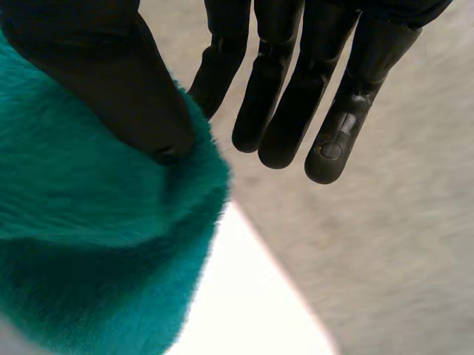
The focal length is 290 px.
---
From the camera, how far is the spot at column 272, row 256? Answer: 699 mm.
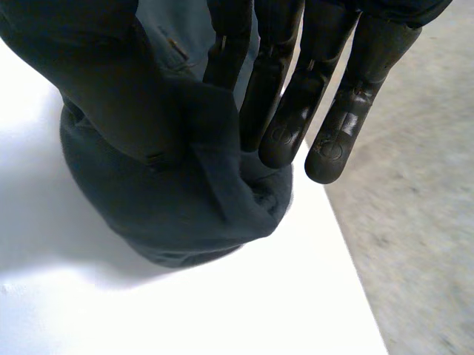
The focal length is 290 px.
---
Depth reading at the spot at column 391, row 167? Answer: 604 mm.
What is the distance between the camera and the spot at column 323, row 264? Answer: 455 mm.
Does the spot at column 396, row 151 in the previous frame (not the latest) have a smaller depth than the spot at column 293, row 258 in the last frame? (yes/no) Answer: No.
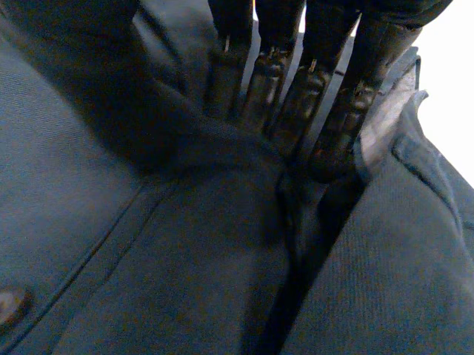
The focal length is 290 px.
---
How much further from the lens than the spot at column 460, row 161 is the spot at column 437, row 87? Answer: 170 mm.
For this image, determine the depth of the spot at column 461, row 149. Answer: 392 mm.
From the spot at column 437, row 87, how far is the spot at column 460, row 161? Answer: 241 mm.
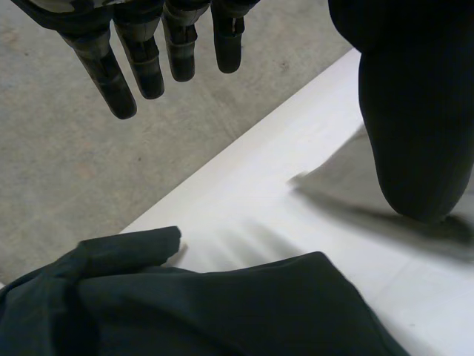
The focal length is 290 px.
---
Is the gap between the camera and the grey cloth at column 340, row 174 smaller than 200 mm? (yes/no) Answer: No.
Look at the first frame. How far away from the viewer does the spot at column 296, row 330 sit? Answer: 568 mm.
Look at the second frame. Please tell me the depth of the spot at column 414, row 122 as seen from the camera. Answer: 589 mm.
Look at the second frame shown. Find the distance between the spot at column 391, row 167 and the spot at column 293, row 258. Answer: 368 mm.
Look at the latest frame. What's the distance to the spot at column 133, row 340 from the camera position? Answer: 204 mm.
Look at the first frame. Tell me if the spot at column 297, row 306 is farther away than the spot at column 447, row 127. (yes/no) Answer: Yes.
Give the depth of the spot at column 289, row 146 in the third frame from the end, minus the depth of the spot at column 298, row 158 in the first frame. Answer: -531 mm.
